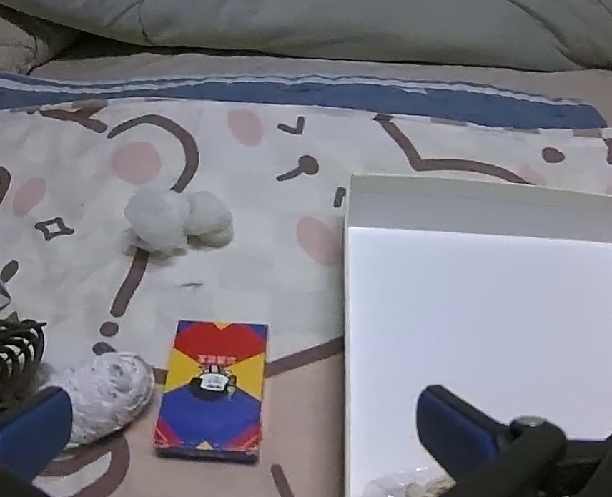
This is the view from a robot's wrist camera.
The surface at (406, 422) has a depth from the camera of 0.308 m.
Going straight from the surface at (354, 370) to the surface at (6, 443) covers 0.264 m.
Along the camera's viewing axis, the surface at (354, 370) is 0.333 m out.
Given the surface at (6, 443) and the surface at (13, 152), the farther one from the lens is the surface at (13, 152).
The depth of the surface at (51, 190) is 0.428 m.
